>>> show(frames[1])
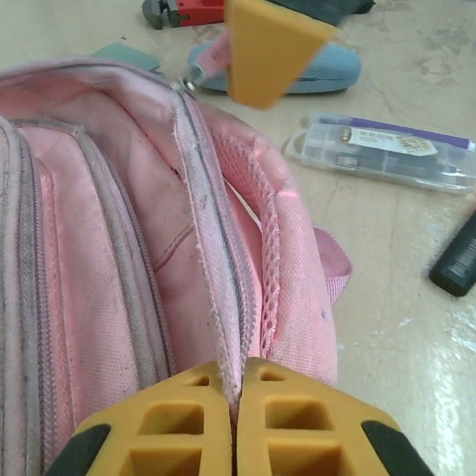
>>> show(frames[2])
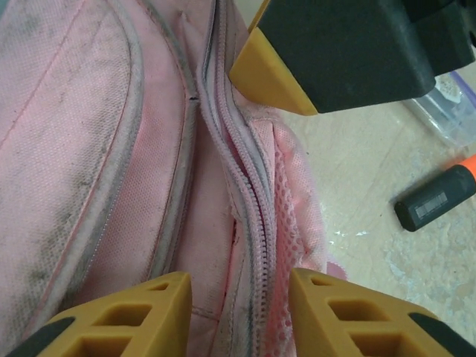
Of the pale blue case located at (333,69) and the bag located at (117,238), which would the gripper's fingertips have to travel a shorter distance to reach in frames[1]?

the bag

